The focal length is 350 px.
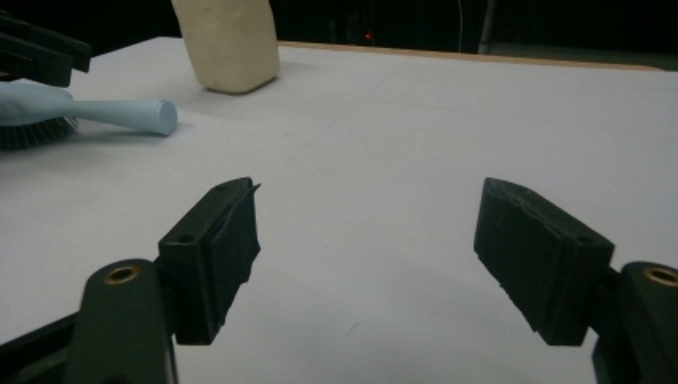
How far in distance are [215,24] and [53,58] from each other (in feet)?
0.456

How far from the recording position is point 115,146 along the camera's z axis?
30.7 centimetres

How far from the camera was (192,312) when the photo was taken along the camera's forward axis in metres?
0.072

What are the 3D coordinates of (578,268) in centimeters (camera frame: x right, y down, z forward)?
(4.9, 1.5, 7.0)

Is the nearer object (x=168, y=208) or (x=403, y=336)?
(x=403, y=336)

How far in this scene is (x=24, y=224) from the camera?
0.227 meters

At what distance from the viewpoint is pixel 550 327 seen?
0.252ft

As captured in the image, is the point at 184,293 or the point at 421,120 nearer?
the point at 184,293

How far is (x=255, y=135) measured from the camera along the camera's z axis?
304 millimetres

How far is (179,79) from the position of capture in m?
0.448

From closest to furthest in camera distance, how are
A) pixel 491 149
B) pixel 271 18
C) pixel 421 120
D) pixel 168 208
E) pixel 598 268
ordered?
pixel 598 268
pixel 168 208
pixel 491 149
pixel 421 120
pixel 271 18

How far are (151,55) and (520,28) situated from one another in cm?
156.7

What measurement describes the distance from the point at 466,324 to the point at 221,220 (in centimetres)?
11.8

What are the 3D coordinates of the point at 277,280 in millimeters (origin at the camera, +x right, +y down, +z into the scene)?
(-30, 44, 174)

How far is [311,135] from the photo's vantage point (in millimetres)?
296

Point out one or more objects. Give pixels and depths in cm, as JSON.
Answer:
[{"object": "brush", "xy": [37, 133], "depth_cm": 31.9}]

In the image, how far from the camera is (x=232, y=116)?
34.1 centimetres
